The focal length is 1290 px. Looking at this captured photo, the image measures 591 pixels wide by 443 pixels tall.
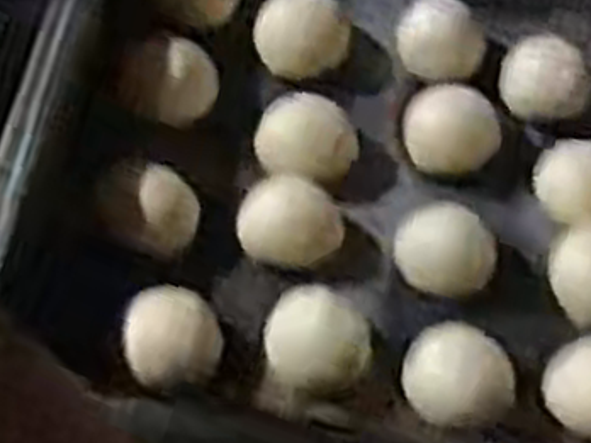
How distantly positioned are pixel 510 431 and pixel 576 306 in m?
0.080

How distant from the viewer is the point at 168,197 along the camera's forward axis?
624mm

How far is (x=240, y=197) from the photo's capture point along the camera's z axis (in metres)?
0.631

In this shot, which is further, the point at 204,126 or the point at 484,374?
the point at 204,126

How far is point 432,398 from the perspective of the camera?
0.594 metres

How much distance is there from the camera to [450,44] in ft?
2.255

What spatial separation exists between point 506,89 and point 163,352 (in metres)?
0.234

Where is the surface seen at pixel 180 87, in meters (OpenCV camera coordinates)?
(-0.058, -0.068, 0.655)

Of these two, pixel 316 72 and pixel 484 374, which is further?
pixel 316 72

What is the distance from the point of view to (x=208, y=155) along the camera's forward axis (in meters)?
0.639

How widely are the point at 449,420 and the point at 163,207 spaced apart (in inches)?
6.62

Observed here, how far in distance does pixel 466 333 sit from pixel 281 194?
4.37 inches

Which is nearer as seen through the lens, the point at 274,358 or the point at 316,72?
the point at 274,358

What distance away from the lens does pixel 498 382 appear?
595 mm

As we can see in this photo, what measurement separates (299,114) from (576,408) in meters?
0.196

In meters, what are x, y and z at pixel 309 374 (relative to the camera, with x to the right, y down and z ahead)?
(0.007, 0.070, 0.597)

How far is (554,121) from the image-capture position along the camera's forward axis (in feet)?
2.248

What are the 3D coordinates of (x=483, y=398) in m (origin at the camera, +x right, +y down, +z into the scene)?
(0.086, 0.081, 0.593)

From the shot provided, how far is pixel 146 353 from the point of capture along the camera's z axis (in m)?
0.586

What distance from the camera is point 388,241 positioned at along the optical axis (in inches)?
25.14

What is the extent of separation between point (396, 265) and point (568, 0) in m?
0.277
